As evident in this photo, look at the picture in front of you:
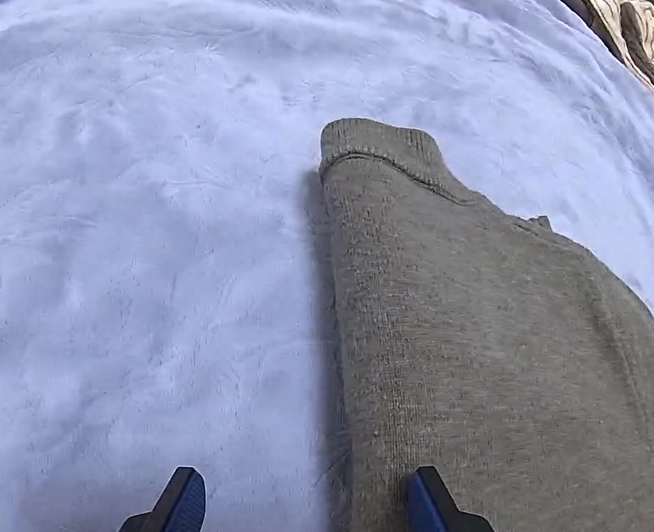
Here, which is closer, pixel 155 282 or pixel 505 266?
pixel 155 282

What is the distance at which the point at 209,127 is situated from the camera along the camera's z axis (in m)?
0.210

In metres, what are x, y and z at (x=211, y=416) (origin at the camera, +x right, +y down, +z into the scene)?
(-0.042, 0.054, 0.149)

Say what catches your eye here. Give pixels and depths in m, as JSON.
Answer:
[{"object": "taupe knitted sweater", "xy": [479, 362], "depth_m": 0.161}]

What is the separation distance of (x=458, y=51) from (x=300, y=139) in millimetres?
183

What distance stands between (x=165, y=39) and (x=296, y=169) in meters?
0.122

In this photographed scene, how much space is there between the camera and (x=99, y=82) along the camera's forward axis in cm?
20.3

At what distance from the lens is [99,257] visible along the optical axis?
0.163m

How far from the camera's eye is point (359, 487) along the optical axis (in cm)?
13.0

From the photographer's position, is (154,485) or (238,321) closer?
(154,485)

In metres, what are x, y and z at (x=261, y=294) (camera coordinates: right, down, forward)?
(-0.027, 0.011, 0.178)

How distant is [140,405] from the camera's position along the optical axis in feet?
0.466

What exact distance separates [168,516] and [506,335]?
0.151 metres

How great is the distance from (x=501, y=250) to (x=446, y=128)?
92 mm

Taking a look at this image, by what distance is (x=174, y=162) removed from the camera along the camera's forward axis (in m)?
0.194

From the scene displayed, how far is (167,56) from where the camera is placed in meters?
0.224

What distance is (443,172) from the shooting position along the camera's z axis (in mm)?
228

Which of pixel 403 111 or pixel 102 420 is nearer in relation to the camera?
pixel 102 420
